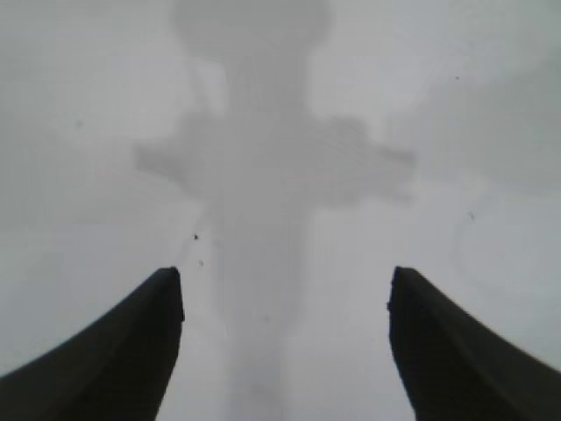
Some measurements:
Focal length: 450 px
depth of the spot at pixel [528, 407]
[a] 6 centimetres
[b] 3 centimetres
a
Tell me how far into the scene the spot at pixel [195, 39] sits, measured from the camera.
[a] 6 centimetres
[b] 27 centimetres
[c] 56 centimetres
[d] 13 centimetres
b
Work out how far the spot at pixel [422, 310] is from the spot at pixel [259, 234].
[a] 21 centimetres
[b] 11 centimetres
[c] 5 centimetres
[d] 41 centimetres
a
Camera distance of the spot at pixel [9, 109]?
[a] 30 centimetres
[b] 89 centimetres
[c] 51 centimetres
a
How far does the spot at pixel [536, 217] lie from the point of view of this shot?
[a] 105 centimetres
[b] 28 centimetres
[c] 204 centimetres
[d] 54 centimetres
b
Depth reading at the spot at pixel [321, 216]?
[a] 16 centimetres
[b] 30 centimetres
b
